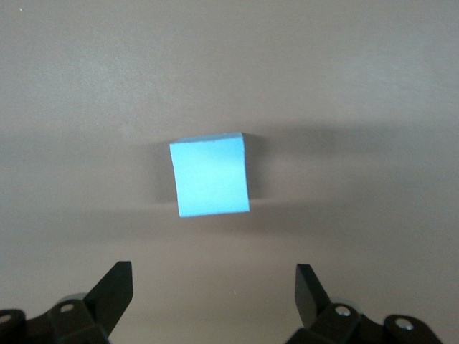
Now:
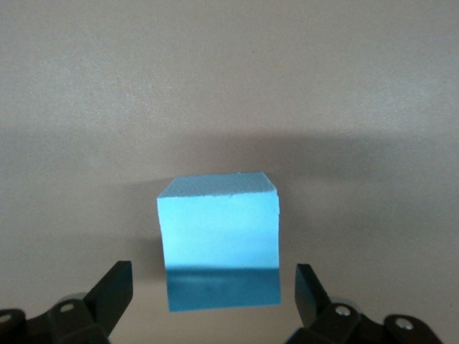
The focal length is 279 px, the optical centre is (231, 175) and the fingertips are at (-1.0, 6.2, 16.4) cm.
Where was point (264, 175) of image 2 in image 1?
[239, 133]
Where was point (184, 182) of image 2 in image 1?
[187, 138]
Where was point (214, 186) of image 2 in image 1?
[204, 138]
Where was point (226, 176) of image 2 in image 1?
[215, 135]
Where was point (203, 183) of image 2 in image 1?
[199, 138]
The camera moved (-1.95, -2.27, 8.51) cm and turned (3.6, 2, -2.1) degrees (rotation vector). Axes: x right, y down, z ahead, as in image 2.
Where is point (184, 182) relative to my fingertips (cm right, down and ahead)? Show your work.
Match in image 1: (187, 138)
Lens distortion: small
With the camera's turn undone = (187, 138) rotated by (-3.6, -2, 2.1) degrees = (178, 154)
Shift in y = 154 − 182 = -28 px
Pixels from centre = 154 − 175 = -21 px
Depth = (focal length × move down − pixels from centre × move ahead) / shift = (279 × (-2.27) − (-21) × 8.51) / (-28) = (-633.33 − (-178.71)) / (-28) = -454.62 / (-28) = 16.2 cm
Right of the camera = (x − centre x) × depth / focal length = (184 − 231) × 16.2 / 279 = -2.7 cm
Down from the camera = (y − centre y) × depth / focal length = (182 − 175) × 16.2 / 279 = 0.4 cm
Offset = (right, down, depth) − fingertips = (-2.7, 0.4, 16.2) − (-1.0, 6.2, 16.4) = (-1.7, -5.8, -0.2) cm
If I closed now, would that point be between the fingertips? no
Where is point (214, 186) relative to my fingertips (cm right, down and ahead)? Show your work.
Match in image 1: (204, 138)
Lens distortion: small
With the camera's turn undone = (204, 138) rotated by (-3.6, -2, 2.1) degrees = (195, 154)
Shift in y = 154 − 186 = -32 px
Pixels from centre = 154 − 175 = -21 px
Depth = (focal length × move down − pixels from centre × move ahead) / shift = (279 × (-2.27) − (-21) × 8.51) / (-32) = (-633.33 − (-178.71)) / (-32) = -454.62 / (-32) = 14.2 cm
Right of the camera = (x − centre x) × depth / focal length = (214 − 231) × 14.2 / 279 = -0.9 cm
Down from the camera = (y − centre y) × depth / focal length = (186 − 175) × 14.2 / 279 = 0.6 cm
Offset = (right, down, depth) − fingertips = (-0.9, 0.6, 14.2) − (-1.0, 6.2, 16.4) = (0.1, -5.6, -2.2) cm
If I closed now, would that point be between the fingertips? no
